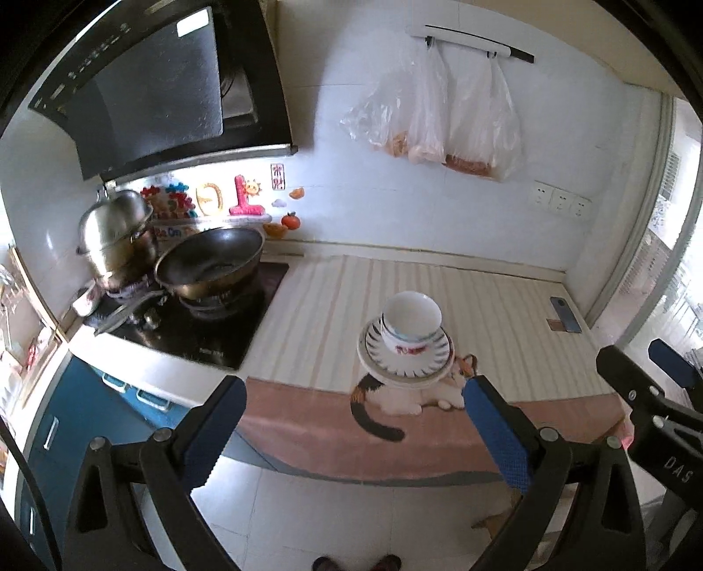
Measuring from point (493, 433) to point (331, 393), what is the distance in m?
0.423

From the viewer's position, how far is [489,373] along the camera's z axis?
515 mm

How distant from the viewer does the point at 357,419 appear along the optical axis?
0.441m

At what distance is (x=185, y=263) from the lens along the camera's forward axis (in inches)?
23.93

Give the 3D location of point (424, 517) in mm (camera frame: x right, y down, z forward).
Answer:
(276, 854, 767)

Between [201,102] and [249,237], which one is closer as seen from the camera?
[201,102]

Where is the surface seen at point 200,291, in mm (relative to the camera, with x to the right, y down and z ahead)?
(-325, -13, 507)

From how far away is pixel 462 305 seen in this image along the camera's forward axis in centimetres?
66.8

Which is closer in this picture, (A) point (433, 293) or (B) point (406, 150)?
(B) point (406, 150)

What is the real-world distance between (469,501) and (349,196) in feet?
3.994

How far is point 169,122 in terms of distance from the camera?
375mm

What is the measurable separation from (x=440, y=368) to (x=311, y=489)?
0.791 metres

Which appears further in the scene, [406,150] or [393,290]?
[393,290]

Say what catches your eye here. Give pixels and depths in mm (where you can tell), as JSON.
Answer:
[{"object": "wok", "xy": [211, 262], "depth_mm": 653}, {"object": "steel pot", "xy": [117, 233]}]

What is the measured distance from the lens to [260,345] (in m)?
0.555

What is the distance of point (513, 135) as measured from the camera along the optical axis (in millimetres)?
452

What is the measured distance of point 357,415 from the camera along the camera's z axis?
0.446 metres

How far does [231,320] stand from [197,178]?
0.459 meters
